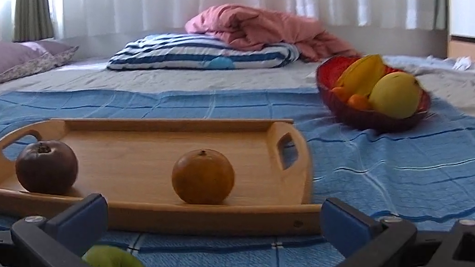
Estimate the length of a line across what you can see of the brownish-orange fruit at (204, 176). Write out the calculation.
Physical size ≈ 5.2 cm
Edges: (171, 176), (234, 176)
Size in the image = 234 - 171 = 63 px
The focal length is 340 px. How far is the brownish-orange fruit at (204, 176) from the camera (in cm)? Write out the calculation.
Distance from the camera = focal length · physical size / size in the image = 340 · 5.2 / 63 = 28.1 cm
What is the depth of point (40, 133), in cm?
43.5
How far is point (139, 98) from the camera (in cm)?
69.8
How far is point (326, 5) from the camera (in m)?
1.63
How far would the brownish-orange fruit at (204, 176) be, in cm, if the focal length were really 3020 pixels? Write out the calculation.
Distance from the camera = focal length · physical size / size in the image = 3020 · 5.2 / 63 = 249.3 cm
